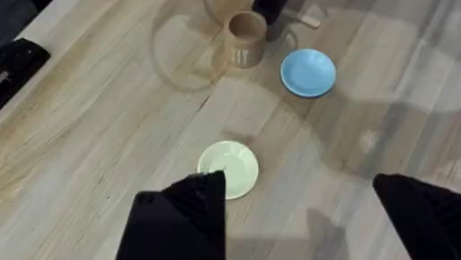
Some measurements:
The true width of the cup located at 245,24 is 55 mm.
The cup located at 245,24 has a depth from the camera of 466 mm.
